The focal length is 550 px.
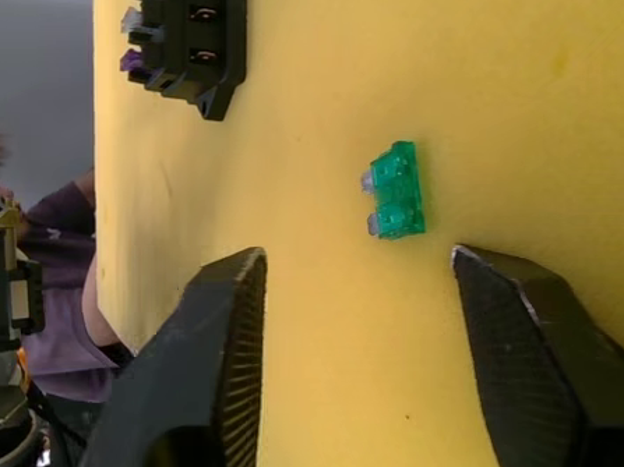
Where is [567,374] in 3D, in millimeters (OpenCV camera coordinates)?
(28, 16, 61)

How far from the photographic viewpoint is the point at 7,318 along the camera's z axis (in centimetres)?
25.0

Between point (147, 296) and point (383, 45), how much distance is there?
263mm

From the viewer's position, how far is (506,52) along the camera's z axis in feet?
0.28

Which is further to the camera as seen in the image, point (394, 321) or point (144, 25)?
point (144, 25)

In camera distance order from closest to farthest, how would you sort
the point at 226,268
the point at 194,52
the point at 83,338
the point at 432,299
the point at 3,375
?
the point at 226,268 < the point at 432,299 < the point at 194,52 < the point at 3,375 < the point at 83,338

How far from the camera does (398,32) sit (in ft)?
0.36

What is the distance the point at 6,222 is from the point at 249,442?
20.4 centimetres

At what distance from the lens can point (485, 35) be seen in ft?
0.30

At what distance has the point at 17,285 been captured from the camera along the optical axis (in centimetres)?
25.4

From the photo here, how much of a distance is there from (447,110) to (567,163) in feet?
0.09

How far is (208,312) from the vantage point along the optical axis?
70 mm

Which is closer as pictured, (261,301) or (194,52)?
(261,301)

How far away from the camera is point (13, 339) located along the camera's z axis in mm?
250

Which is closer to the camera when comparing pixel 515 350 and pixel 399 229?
pixel 515 350

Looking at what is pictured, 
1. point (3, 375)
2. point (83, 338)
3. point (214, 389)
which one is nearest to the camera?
point (214, 389)

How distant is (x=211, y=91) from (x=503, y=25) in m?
0.13

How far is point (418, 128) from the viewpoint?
0.11m

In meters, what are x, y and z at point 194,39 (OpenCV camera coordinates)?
(-0.039, -0.065, 0.183)

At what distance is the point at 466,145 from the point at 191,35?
0.12m

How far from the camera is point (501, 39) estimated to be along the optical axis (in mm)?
87

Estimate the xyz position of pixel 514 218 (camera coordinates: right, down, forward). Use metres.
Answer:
(0.032, -0.002, 0.087)

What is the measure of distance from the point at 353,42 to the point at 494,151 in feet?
0.17
